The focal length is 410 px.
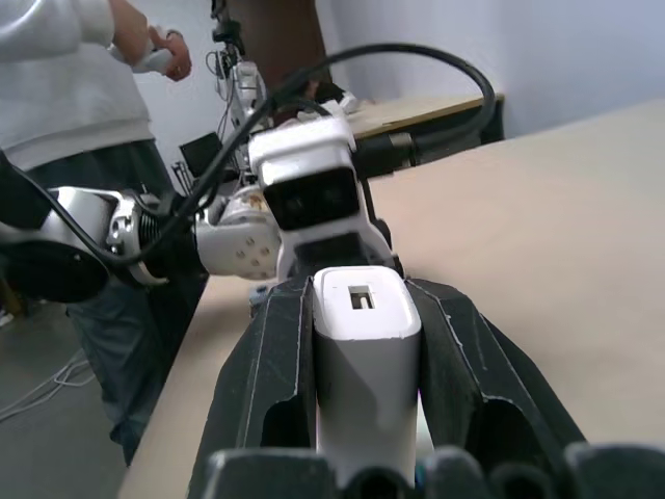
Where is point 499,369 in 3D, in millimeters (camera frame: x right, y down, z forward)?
(27, 19, 63)

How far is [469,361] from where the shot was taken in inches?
2.51

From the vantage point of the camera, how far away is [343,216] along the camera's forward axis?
197 millimetres

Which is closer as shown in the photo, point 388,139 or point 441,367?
point 441,367

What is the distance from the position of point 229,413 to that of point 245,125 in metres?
0.180

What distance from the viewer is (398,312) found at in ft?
0.276

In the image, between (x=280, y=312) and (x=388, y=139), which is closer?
(x=280, y=312)

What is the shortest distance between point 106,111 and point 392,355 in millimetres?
970

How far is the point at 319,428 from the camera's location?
86 mm

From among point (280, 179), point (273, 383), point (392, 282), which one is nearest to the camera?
point (273, 383)

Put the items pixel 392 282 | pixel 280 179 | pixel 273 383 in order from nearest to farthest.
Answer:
1. pixel 273 383
2. pixel 392 282
3. pixel 280 179

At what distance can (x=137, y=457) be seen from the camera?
0.703ft

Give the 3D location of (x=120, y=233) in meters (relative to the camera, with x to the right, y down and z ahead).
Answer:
(-0.151, -0.011, 0.297)

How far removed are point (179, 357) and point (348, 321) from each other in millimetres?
255

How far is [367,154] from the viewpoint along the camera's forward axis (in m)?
0.198

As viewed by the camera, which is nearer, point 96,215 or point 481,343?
point 481,343

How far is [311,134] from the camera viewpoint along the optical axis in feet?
0.582

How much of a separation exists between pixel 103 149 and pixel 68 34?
21.8cm

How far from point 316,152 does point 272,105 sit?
0.212 ft

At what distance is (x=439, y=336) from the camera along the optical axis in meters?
0.073

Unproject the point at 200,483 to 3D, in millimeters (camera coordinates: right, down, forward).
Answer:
(-16, 29, 49)

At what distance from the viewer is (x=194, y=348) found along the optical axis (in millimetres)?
307
